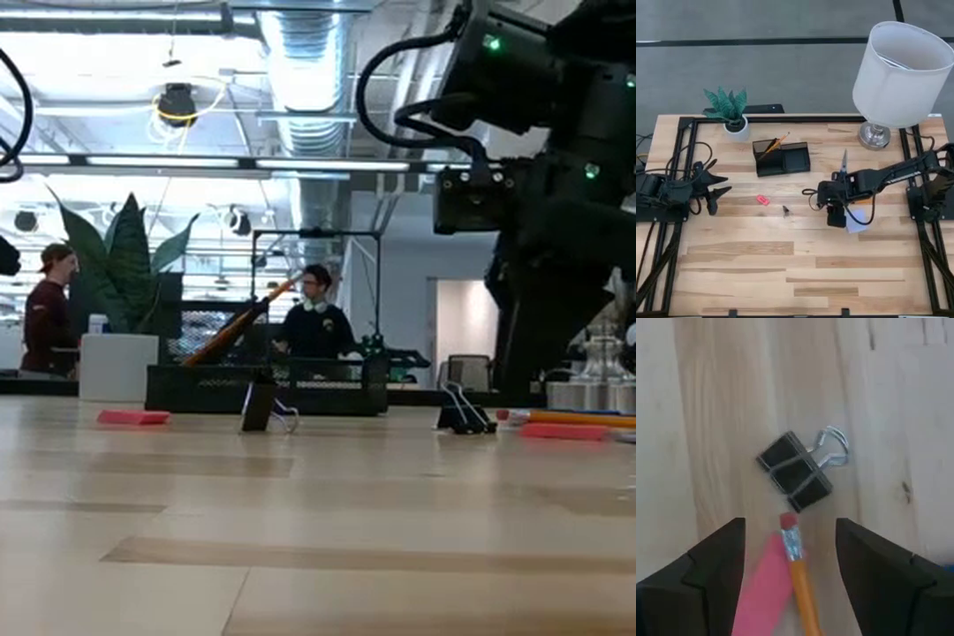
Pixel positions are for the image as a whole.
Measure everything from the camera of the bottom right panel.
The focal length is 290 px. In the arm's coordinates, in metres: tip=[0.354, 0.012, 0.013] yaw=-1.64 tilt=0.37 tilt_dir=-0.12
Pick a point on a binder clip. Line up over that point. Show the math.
Binder clip: at (800, 469)
Going straight down, the gripper lands at: (785, 518)
Offset right in the image ≈ 0.005 m
Offset up in the image ≈ 0.022 m
Image right, in the arm's axes = (cos(yaw), sin(yaw)) = (cos(-1.64), sin(-1.64)) = (-0.069, -0.998)
Image up, in the arm's axes = (-sin(yaw), cos(yaw)) = (0.998, -0.069)
Move = offset right × image right + offset up × image up = 0.005 × (-0.069, -0.998) + 0.022 × (0.998, -0.069) = (0.022, -0.007) m
Target = tip + move = (0.354, 0.012) + (0.022, -0.007) = (0.376, 0.005) m
Distance to move = √(0.022² + (-0.007)²) = 0.023 m
Lined up before the move (within 0.02 m)? 0.023 ≥ 0.02, so no
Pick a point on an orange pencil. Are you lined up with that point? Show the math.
Orange pencil: at (796, 577)
Going straight down, the gripper lands at: (785, 518)
Offset right in the image ≈ 0.004 m
Offset up in the image ≈ -0.026 m
Image right, in the arm's axes = (cos(yaw), sin(yaw)) = (cos(-1.64), sin(-1.64)) = (-0.069, -0.998)
Image up, in the arm's axes = (-sin(yaw), cos(yaw)) = (0.998, -0.069)
Move = offset right × image right + offset up × image up = 0.004 × (-0.069, -0.998) + (-0.026) × (0.998, -0.069) = (-0.026, -0.002) m
Target = tip + move = (0.354, 0.012) + (-0.026, -0.002) = (0.328, 0.010) m
Distance to move = √((-0.026)² + (-0.002)²) = 0.026 m
Lined up (within 0.02 m)? 0.026 ≥ 0.02, so no
